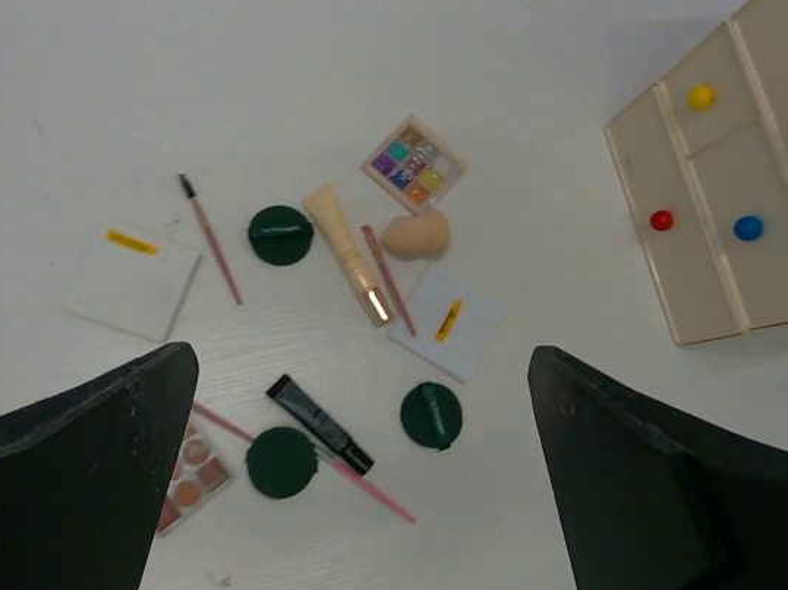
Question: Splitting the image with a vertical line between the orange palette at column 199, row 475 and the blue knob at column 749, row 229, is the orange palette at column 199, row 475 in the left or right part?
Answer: Left.

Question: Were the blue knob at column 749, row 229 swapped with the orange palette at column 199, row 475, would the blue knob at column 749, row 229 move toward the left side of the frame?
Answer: Yes.

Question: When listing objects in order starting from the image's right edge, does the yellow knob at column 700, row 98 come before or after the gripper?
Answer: Before.

